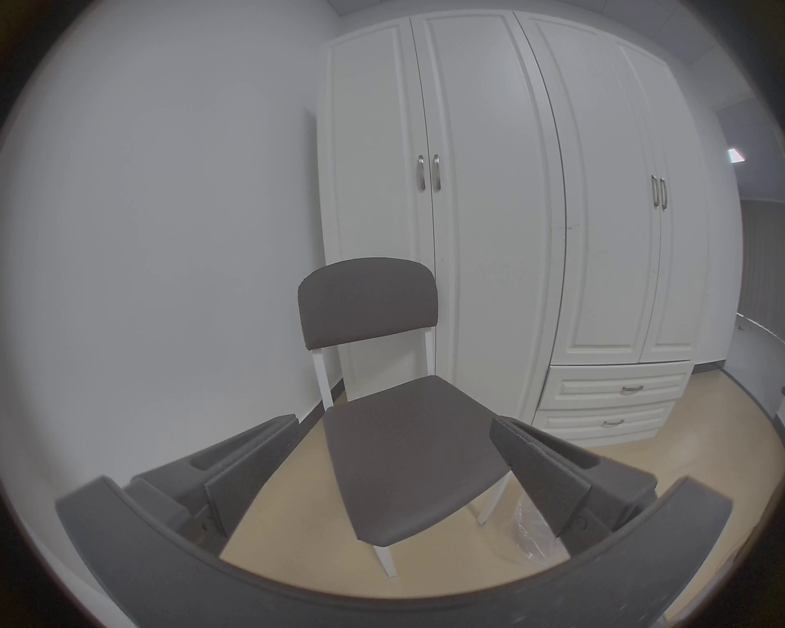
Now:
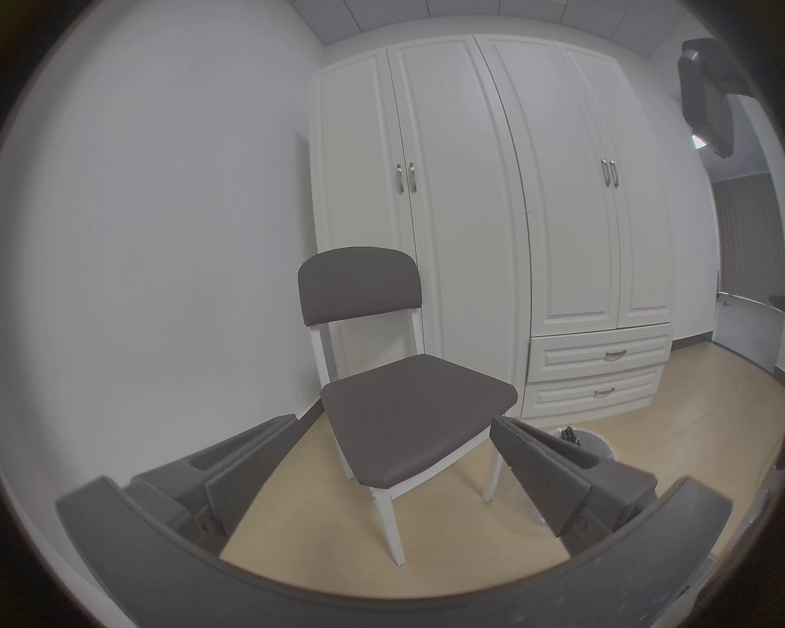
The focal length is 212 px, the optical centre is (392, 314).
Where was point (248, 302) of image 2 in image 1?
[248, 307]
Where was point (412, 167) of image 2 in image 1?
[437, 159]
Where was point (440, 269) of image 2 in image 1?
[461, 284]
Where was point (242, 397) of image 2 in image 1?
[244, 405]
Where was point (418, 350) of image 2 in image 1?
[429, 370]
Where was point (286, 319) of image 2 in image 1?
[291, 320]
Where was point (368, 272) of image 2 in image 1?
[378, 288]
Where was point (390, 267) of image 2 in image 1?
[405, 282]
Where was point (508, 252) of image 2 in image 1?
[539, 273]
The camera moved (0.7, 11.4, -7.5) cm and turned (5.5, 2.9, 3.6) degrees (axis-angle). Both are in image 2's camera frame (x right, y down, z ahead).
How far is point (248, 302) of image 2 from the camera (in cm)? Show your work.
Match in image 1: (248, 307)
Lens distortion: too large to triangulate
Estimated depth ≈ 71.0 cm
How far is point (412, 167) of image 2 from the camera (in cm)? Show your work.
Match in image 1: (437, 159)
Lens distortion: too large to triangulate
Estimated depth ≈ 65.7 cm
